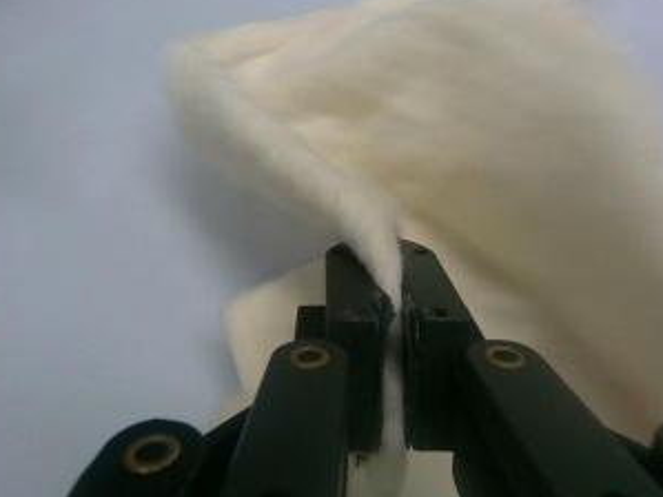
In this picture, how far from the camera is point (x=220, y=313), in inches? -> Roughly 5.6 inches from the viewpoint.
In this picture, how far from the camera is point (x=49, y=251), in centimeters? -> 15.5 centimeters, roughly.
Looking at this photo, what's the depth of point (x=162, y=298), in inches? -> It's roughly 5.7 inches from the lens.
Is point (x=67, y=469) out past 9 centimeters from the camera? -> Yes
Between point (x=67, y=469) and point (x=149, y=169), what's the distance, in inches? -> Estimated: 3.8 inches.
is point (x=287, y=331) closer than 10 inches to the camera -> Yes
